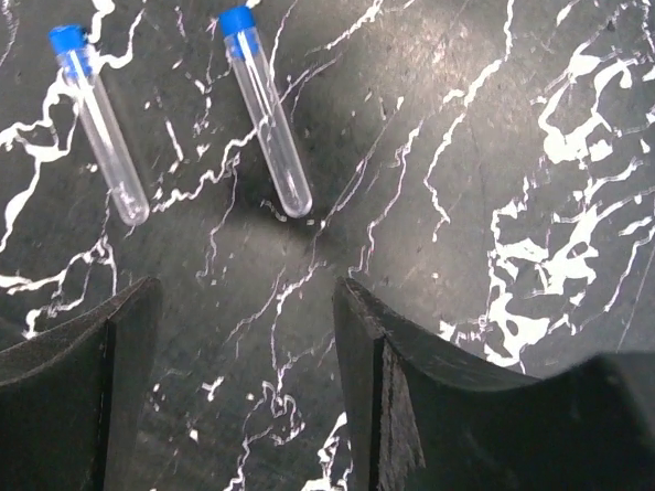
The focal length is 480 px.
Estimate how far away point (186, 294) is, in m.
0.232
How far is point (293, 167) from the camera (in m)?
0.198
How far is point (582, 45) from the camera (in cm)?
17.3
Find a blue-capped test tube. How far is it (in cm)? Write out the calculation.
Location: (238, 24)
Endpoints: (230, 9), (302, 215)
Size in pixels = √((302 - 230)² + (215 - 9)²) = 218 px
Real size ≈ 8.4 cm
Depth = focal length · real size / size in pixels = 480 · 8.4 / 218 = 18.5 cm
